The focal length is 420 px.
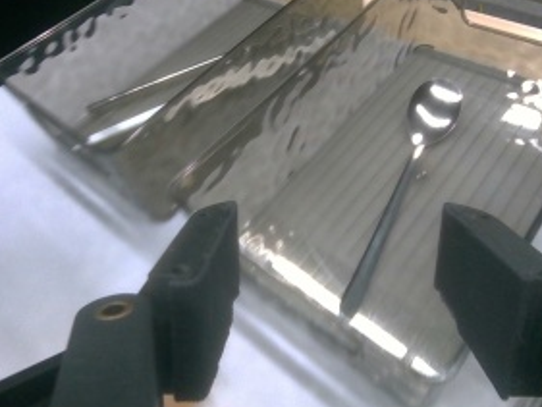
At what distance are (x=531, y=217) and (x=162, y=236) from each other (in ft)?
0.780

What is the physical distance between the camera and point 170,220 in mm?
301

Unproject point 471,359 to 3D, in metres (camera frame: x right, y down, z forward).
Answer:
(0.104, 0.081, 0.209)

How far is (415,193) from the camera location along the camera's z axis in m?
0.270

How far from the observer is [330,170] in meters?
0.295

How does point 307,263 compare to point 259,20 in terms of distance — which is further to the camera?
point 259,20

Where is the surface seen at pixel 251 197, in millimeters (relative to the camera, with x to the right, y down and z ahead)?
(-12, -4, 273)

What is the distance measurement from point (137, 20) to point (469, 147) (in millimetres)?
298

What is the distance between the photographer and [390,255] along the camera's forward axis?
24.9cm

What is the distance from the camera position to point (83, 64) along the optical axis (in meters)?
0.360

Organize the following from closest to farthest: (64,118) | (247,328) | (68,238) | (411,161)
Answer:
1. (247,328)
2. (411,161)
3. (68,238)
4. (64,118)

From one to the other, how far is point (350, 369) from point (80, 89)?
31.3 centimetres

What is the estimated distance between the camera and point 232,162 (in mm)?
241

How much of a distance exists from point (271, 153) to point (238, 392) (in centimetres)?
14.0

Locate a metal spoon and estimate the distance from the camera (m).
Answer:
(419, 143), 0.293 m

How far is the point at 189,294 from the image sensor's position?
2.69 inches

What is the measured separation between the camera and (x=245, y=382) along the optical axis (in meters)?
0.226

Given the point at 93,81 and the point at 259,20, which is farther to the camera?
the point at 259,20
